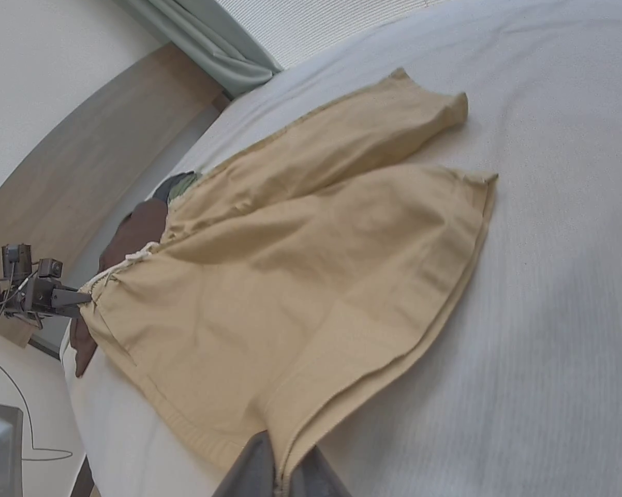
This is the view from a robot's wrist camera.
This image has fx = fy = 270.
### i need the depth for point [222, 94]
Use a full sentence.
The depth at point [222, 94] is 130.3cm.

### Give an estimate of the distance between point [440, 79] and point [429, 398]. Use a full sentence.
Measured point to point, point [440, 79] and point [429, 398] are 36.6cm apart.

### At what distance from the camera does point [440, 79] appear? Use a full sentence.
The distance from the camera to point [440, 79] is 30.9cm.

